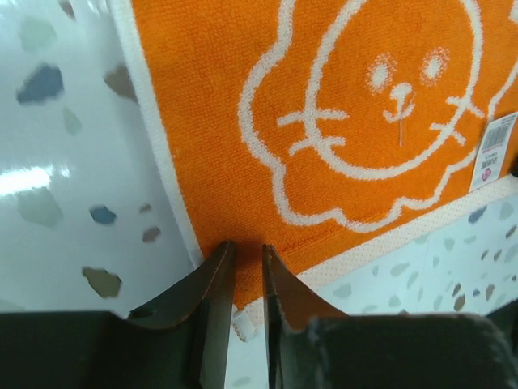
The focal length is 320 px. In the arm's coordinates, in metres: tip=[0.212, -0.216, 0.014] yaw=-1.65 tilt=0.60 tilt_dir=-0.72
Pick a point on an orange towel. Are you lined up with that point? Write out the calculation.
Orange towel: pixel (324, 122)
Going straight down, the gripper lands at: (245, 247)
Offset right in the picture ≈ 0.038 m
Offset up in the picture ≈ 0.056 m
Picture right, in the arm's axes = (cos(yaw), sin(yaw)) = (cos(-1.65), sin(-1.65)) = (-0.079, -0.997)
Picture up, in the arm's axes = (-sin(yaw), cos(yaw)) = (0.997, -0.079)
Move = offset right × picture right + offset up × picture up = 0.038 × (-0.079, -0.997) + 0.056 × (0.997, -0.079) = (0.053, -0.042) m
New position = tip + move = (0.212, -0.216) + (0.053, -0.042) = (0.265, -0.258) m
Length of the move = √(0.053² + (-0.042)²) = 0.068 m
Lined up (within 0.02 m)? 0.068 ≥ 0.02, so no
